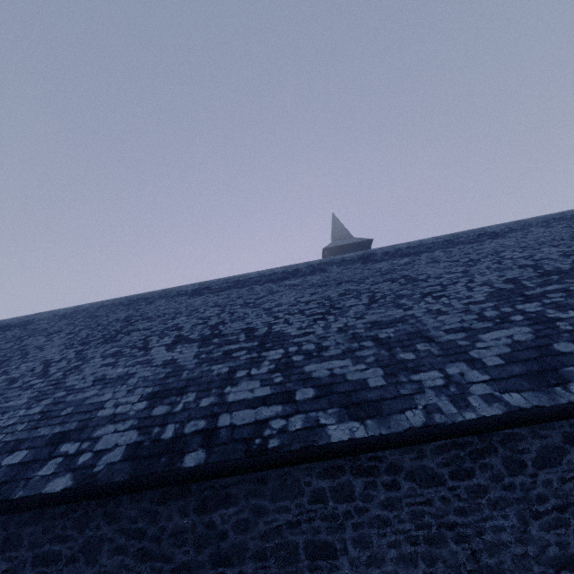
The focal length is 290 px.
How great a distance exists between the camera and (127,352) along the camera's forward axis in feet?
25.4

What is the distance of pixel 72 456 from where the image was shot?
15.3ft

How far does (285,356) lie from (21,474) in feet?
15.4

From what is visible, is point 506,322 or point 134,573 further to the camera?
point 506,322

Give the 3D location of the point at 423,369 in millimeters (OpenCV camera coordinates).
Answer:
(2383, 1445, 5000)

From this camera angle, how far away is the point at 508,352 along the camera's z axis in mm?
4980

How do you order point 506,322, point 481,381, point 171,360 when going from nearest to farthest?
1. point 481,381
2. point 506,322
3. point 171,360

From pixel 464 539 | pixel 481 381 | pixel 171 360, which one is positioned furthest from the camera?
pixel 171 360

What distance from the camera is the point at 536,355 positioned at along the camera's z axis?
4773 millimetres

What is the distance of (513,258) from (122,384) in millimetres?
11329

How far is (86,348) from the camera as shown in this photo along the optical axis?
846 cm

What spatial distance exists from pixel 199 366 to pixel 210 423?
1.85 meters

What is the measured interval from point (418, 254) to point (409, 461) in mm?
8986

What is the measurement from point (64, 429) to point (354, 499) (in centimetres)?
524

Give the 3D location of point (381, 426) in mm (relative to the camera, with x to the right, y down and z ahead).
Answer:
(1339, 1974, 4062)

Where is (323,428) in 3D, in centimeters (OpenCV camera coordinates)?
(54, 208, 423)

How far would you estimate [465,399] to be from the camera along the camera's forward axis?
4.22 meters

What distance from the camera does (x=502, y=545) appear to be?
3510mm

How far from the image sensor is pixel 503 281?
757 cm

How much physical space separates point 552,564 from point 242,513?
3795 mm

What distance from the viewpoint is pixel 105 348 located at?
27.0 ft

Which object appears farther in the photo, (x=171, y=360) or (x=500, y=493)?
(x=171, y=360)
